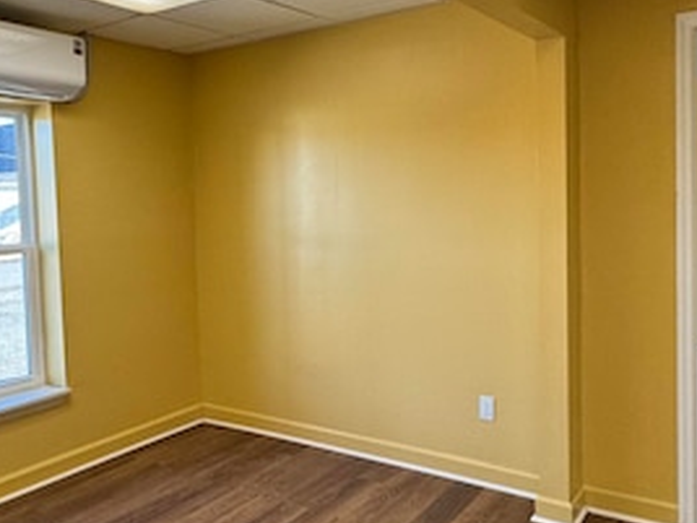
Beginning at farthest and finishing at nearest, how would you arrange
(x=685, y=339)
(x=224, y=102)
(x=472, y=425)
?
(x=224, y=102)
(x=472, y=425)
(x=685, y=339)

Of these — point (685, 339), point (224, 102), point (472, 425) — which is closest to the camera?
point (685, 339)

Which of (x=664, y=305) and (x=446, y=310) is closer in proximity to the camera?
(x=664, y=305)

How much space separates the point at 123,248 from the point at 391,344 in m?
1.63

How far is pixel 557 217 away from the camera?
9.42 feet

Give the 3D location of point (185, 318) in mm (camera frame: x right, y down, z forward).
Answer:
(-1036, 346, 4312)

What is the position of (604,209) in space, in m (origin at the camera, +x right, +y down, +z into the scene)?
(1.11, -0.24, 2.94)

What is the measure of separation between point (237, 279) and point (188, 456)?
107 centimetres

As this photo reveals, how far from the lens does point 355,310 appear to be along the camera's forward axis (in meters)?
3.79

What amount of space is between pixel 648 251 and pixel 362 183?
1483 mm

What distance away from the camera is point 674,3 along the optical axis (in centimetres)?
270

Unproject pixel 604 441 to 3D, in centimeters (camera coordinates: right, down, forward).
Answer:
(113, 78, 306)

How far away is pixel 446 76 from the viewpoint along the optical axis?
131 inches

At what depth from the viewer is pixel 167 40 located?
3.75 m

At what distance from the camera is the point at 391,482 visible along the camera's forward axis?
3.49 metres

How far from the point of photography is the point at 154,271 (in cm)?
409

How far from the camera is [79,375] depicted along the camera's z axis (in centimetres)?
368

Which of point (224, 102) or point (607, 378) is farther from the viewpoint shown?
point (224, 102)

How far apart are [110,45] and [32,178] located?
0.85m

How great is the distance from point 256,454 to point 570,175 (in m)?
2.29

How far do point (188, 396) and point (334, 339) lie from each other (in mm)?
1136

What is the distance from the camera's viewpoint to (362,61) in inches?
141

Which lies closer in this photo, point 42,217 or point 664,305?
point 664,305
